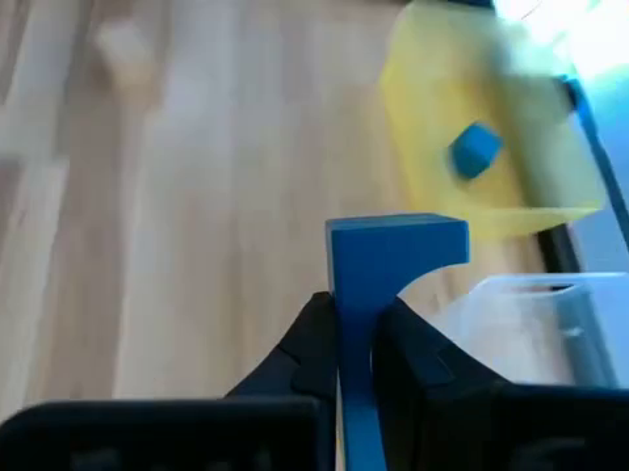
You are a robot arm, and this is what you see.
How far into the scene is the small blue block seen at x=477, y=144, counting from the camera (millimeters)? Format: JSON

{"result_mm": 348}

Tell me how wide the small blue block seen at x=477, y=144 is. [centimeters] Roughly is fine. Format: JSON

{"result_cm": 4}

